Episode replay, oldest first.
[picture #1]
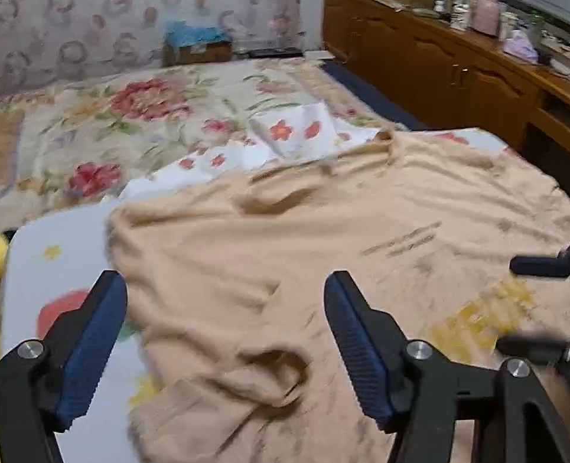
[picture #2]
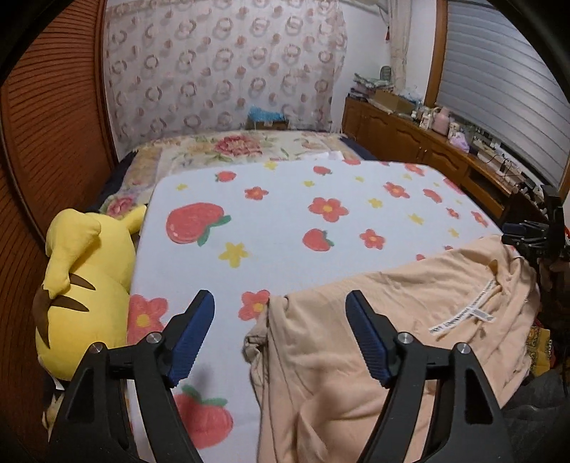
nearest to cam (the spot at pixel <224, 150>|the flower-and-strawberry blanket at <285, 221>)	the flower-and-strawberry blanket at <285, 221>
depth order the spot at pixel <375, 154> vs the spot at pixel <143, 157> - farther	the spot at pixel <375, 154>
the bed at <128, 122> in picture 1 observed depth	0.927 meters
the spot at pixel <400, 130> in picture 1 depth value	1.049 meters
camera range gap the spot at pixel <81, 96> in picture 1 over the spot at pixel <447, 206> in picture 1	0.656 meters
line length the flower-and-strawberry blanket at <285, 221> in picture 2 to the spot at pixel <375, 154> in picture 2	1.847 meters
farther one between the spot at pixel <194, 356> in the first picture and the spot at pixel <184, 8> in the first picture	the spot at pixel <184, 8> in the first picture
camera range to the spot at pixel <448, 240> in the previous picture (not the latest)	0.330 meters
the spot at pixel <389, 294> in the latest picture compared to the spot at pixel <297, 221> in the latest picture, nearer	the spot at pixel <389, 294> in the latest picture
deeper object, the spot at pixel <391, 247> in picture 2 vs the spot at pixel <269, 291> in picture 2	the spot at pixel <391, 247> in picture 2
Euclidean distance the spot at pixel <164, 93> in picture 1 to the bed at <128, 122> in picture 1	0.220 meters
